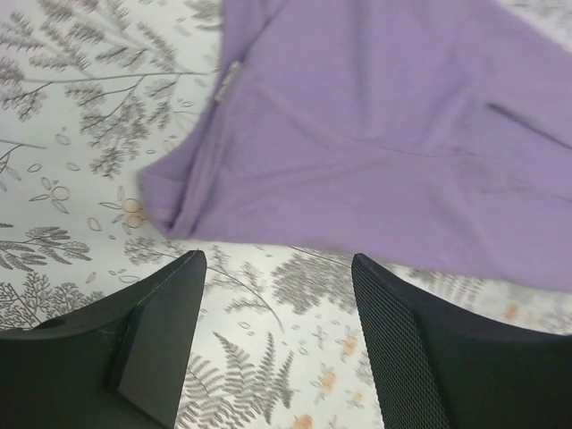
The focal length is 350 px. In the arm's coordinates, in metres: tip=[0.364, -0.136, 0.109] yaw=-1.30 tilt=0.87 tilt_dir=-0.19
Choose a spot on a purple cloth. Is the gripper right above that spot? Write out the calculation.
Purple cloth: at (391, 130)
Spot straight below the gripper: (218, 232)
Offset right in the picture ≈ 0.145 m
Offset up in the picture ≈ 0.072 m
Picture right, in the arm's axes = (cos(yaw), sin(yaw)) = (cos(-1.30), sin(-1.30)) = (0.267, -0.964)
Picture up, in the arm's axes = (-sin(yaw), cos(yaw)) = (0.964, 0.267)
Move = offset right × picture right + offset up × picture up = 0.145 × (0.267, -0.964) + 0.072 × (0.964, 0.267) = (0.108, -0.121) m
Goal = tip + move = (0.364, -0.136) + (0.108, -0.121) = (0.472, -0.257) m
Length of the move = √(0.108² + (-0.121)²) = 0.162 m
Lined up (within 0.02 m)? 0.162 ≥ 0.02, so no
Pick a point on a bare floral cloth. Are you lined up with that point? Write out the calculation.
Bare floral cloth: at (88, 115)
Spot straight below the gripper: (218, 232)
Offset right in the picture ≈ -0.069 m
Offset up in the picture ≈ 0.068 m
Picture right, in the arm's axes = (cos(yaw), sin(yaw)) = (cos(-1.30), sin(-1.30)) = (0.267, -0.964)
Picture up, in the arm's axes = (-sin(yaw), cos(yaw)) = (0.964, 0.267)
Move = offset right × picture right + offset up × picture up = -0.069 × (0.267, -0.964) + 0.068 × (0.964, 0.267) = (0.047, 0.085) m
Goal = tip + move = (0.364, -0.136) + (0.047, 0.085) = (0.411, -0.051) m
Length of the move = √(0.047² + 0.085²) = 0.097 m
Lined up (within 0.02 m)? 0.097 ≥ 0.02, so no
